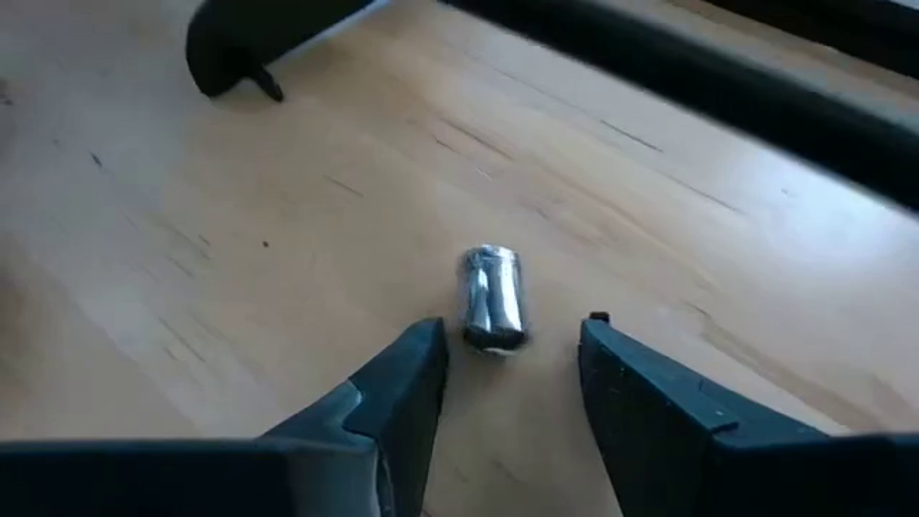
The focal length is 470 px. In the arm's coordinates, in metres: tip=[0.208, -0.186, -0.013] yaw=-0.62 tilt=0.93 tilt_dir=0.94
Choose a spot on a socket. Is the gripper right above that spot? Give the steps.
Socket: pixel (490, 299)
Spot straight below the gripper: (512, 338)
Gap right in the picture ≈ -0.005 m
Gap up in the picture ≈ 0.006 m
Picture right, in the arm's axes = (cos(yaw), sin(yaw)) = (cos(-0.62), sin(-0.62)) = (0.814, -0.581)
Picture up, in the arm's axes = (-sin(yaw), cos(yaw)) = (0.581, 0.814)
Move = gap right × picture right + gap up × picture up = -0.005 × (0.814, -0.581) + 0.006 × (0.581, 0.814) = (-0.001, 0.008) m
Goal = tip + move = (0.208, -0.186) + (-0.001, 0.008) = (0.207, -0.178) m
Length of the move = √((-0.001)² + 0.008²) = 0.008 m
Lined up (within 0.02 m)? 0.008 < 0.02, so yes
